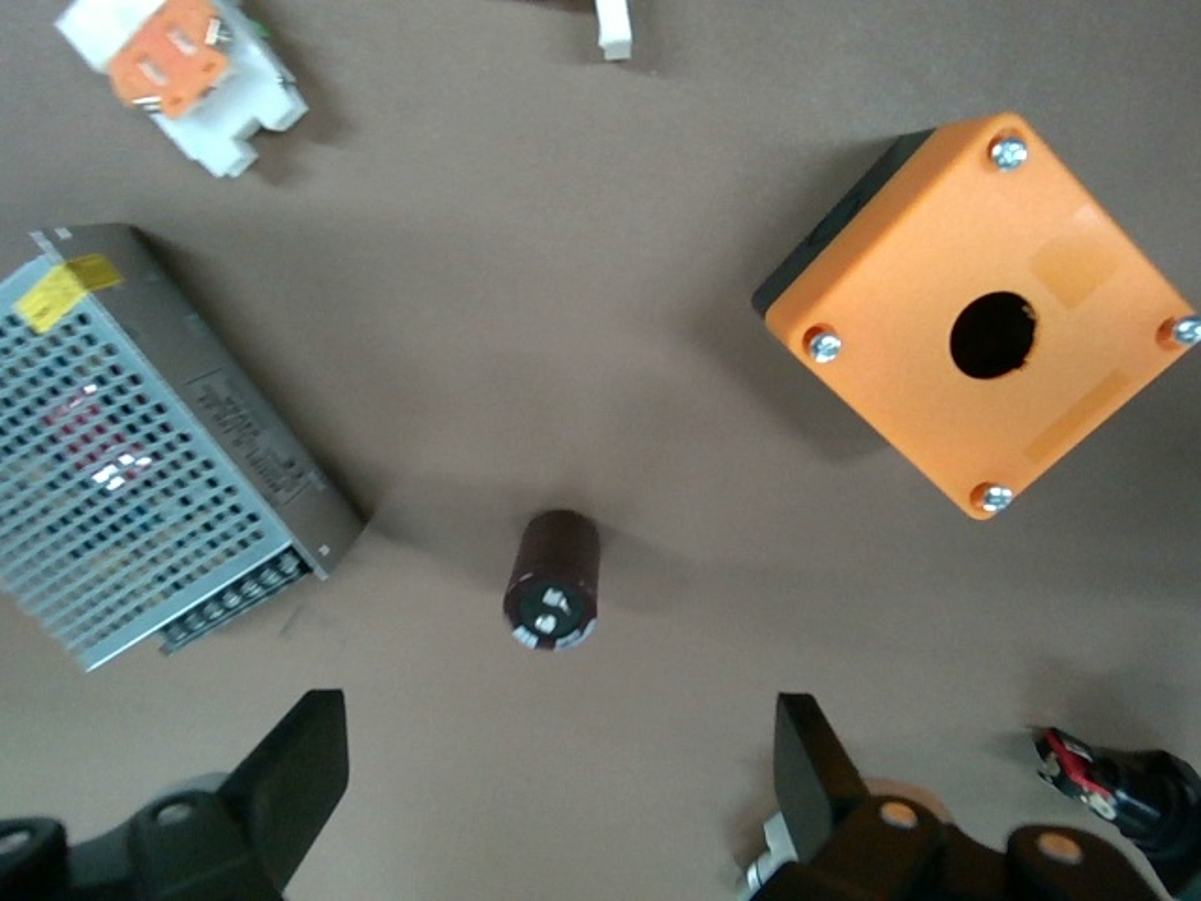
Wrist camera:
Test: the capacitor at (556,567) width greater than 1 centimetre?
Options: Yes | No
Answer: Yes
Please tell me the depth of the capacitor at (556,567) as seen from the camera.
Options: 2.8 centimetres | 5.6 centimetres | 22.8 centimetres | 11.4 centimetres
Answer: 22.8 centimetres
